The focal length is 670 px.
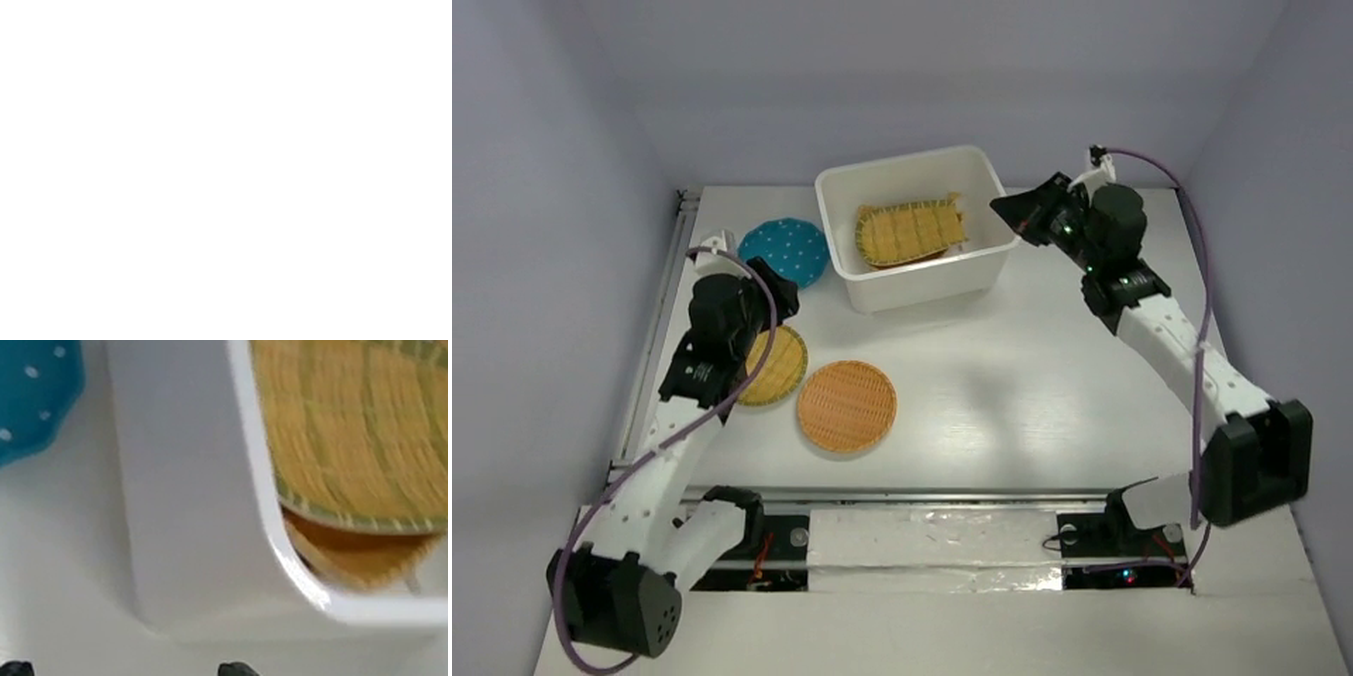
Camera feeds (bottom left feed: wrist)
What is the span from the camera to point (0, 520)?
367 mm

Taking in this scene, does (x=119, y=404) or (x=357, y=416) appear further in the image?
(x=357, y=416)

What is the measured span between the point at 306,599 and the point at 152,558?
123 mm

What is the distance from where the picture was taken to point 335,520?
37.0 cm

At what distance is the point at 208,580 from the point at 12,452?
144 mm

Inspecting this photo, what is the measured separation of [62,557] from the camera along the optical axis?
1.245ft

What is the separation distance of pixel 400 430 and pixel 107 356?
0.20 m

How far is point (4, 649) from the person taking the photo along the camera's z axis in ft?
1.11

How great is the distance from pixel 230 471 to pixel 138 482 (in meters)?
0.10

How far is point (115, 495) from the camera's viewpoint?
41.6cm

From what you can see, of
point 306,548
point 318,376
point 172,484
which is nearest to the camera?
point 172,484

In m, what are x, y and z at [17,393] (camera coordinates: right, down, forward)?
(-0.122, -0.067, 0.398)

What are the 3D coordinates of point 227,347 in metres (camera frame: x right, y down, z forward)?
(0.000, -0.062, 0.277)

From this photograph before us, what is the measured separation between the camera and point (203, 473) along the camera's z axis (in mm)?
294

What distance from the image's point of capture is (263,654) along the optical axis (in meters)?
0.43

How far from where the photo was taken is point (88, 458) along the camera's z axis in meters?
0.41

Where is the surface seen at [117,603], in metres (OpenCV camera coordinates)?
(-0.063, 0.056, 0.388)

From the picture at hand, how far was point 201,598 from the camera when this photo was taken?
0.32 metres

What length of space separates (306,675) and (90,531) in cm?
17.4

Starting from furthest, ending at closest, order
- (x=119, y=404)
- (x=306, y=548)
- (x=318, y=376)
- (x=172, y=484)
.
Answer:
(x=318, y=376) → (x=119, y=404) → (x=306, y=548) → (x=172, y=484)

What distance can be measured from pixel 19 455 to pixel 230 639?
164mm
